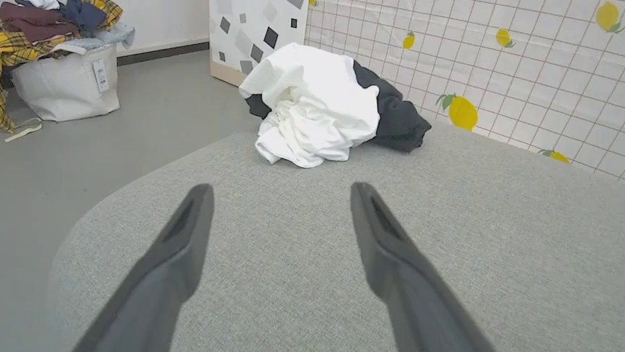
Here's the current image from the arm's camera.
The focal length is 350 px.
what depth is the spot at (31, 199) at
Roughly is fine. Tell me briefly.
Roughly 78 centimeters.
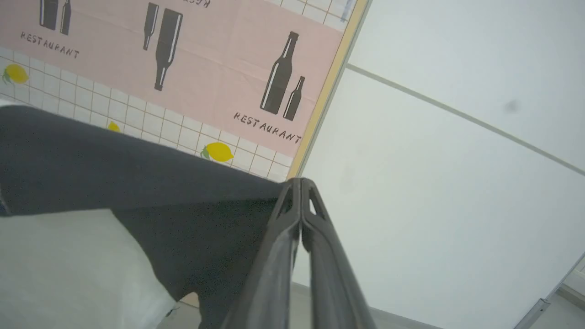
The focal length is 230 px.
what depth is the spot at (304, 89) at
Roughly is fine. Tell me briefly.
Roughly 48 centimeters.
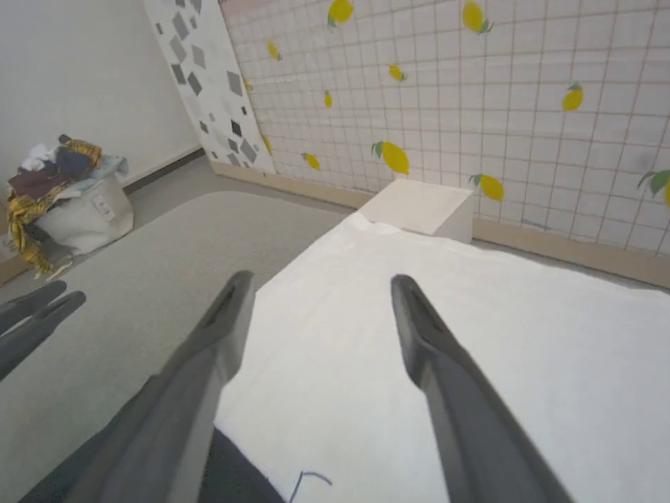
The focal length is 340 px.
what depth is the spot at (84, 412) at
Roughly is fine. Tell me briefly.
Roughly 28 centimeters.
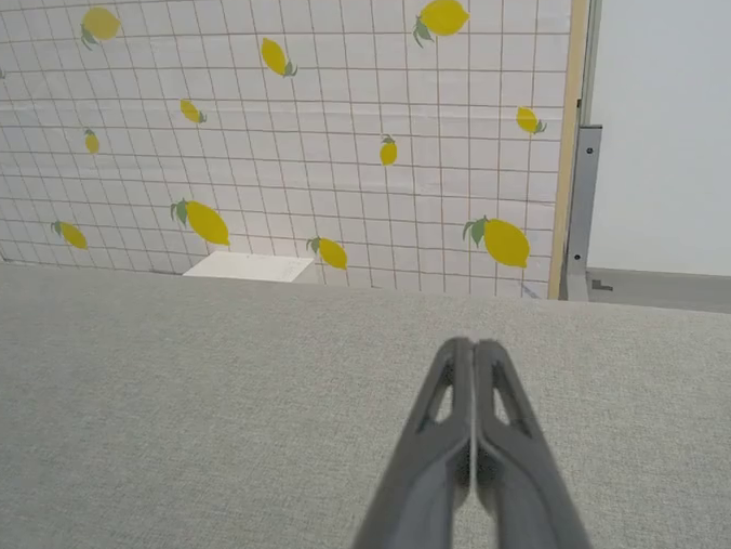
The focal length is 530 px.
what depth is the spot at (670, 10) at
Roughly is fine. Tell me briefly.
Roughly 78 centimeters.
